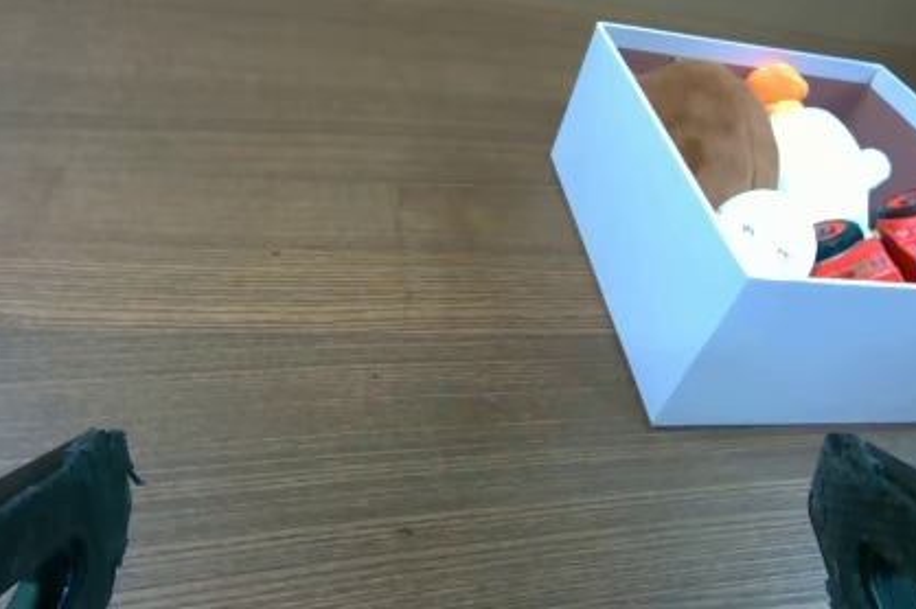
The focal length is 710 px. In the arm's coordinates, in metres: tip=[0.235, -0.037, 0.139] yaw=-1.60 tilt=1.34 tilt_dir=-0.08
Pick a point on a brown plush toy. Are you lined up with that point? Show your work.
Brown plush toy: pixel (708, 108)
Where the gripper would land, going straight down: below the image
Offset right in the image ≈ 0.126 m
Offset up in the image ≈ 0.241 m
Image right, in the arm's axes = (cos(yaw), sin(yaw)) = (cos(-1.60), sin(-1.60)) = (-0.029, -1.000)
Image up, in the arm's axes = (-sin(yaw), cos(yaw)) = (1.000, -0.029)
Move = offset right × image right + offset up × image up = 0.126 × (-0.029, -1.000) + 0.241 × (1.000, -0.029) = (0.237, -0.133) m
New position = tip + move = (0.235, -0.037) + (0.237, -0.133) = (0.472, -0.170) m
Distance to move = √(0.237² + (-0.133)²) = 0.272 m
Lined up (within 0.02 m)? 0.272 ≥ 0.02, so no
